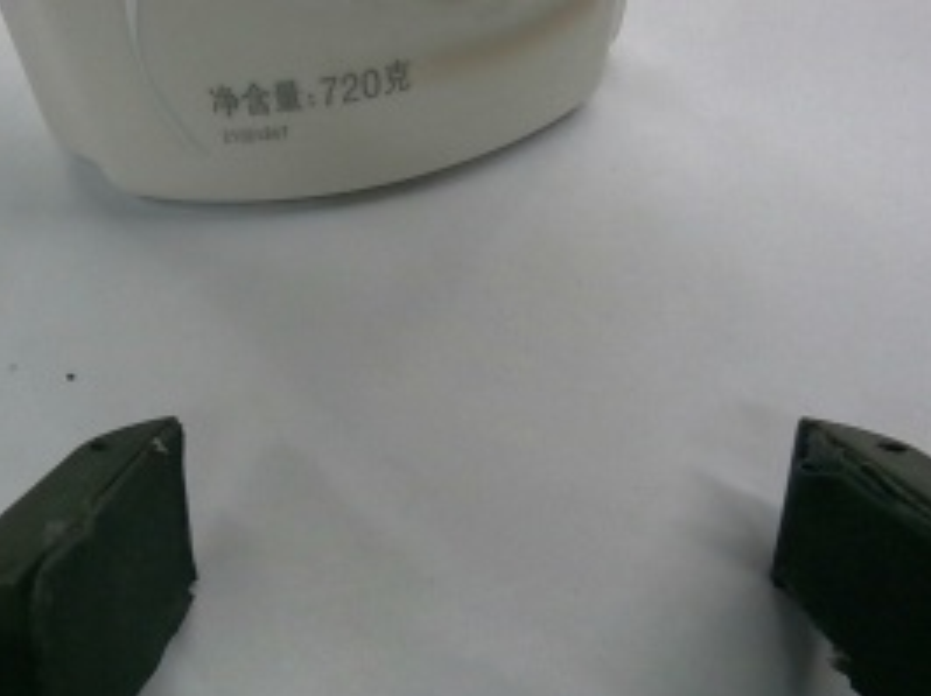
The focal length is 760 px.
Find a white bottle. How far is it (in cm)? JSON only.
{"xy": [232, 99], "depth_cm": 11.0}
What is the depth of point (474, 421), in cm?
11.3
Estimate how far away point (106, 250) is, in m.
0.13
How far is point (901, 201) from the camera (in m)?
0.13
